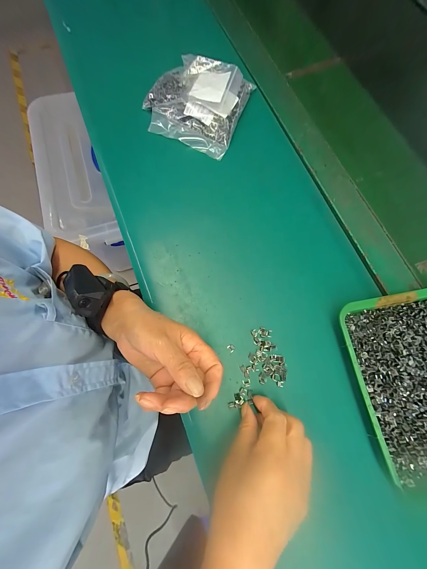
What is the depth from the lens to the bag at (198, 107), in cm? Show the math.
Edge pixels: (150, 88), (236, 126)
Actual size parallel to the image plane ~ 15.2 cm
Size in pixels = sqrt((236 - 150)**2 + (126 - 88)**2) = 94 px
Focal length ~ 220 px
Distance = focal length * actual size / size in pixels = 220 * 15.2 / 94 = 35.6 cm
